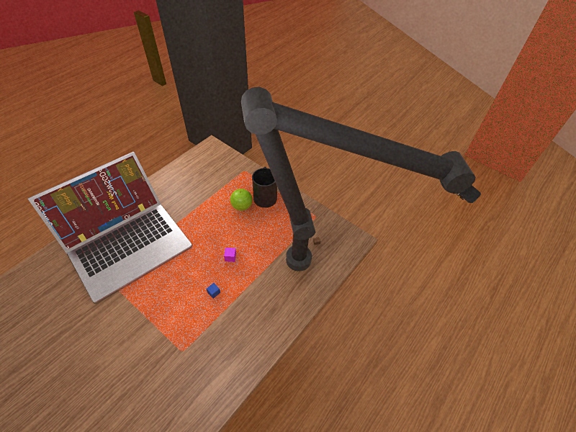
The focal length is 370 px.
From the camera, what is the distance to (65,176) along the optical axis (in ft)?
8.24

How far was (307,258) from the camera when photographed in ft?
3.58

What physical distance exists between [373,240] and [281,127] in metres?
0.63

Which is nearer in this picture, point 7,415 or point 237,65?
point 7,415

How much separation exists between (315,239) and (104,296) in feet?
2.05

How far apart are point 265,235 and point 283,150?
0.48m

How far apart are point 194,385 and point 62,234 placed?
59.1cm

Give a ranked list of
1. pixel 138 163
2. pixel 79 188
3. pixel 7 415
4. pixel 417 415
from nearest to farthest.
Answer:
1. pixel 7 415
2. pixel 79 188
3. pixel 138 163
4. pixel 417 415

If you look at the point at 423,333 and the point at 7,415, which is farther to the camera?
the point at 423,333

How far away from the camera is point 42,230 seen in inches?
87.97

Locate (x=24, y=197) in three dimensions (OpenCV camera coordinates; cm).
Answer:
(-169.2, -11.8, 238.7)

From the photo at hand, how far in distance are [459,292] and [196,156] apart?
159.9 centimetres

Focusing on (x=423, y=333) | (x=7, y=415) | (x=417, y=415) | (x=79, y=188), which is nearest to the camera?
(x=7, y=415)

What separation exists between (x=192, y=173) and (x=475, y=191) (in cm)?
91.7

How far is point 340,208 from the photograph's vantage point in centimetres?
241.0

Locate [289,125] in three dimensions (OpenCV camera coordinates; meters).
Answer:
(0.003, -0.163, 0.671)

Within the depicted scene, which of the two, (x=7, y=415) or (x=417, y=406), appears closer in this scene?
(x=7, y=415)

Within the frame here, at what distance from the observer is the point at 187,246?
1.13m

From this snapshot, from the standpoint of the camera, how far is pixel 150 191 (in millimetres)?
1200

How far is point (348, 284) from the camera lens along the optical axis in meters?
2.08

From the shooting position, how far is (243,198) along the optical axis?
119.0 cm

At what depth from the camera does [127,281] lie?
105.4 centimetres

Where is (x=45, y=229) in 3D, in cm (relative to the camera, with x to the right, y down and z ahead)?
(-146.7, 8.0, 224.1)
